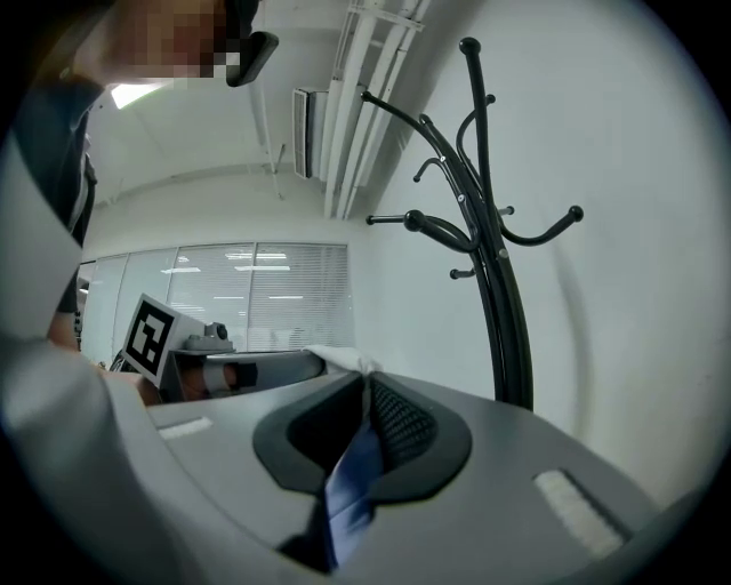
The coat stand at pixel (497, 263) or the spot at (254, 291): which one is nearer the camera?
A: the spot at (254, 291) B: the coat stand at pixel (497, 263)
B

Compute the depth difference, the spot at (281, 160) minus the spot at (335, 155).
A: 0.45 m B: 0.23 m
A

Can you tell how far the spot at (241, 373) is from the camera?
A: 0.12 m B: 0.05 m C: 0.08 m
A

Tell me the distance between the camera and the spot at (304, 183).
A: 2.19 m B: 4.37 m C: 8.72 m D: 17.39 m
A

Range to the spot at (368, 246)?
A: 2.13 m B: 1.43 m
A

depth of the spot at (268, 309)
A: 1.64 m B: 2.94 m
A

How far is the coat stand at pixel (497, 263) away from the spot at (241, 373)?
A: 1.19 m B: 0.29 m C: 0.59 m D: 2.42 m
B

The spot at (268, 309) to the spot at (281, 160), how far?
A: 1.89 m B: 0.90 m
A

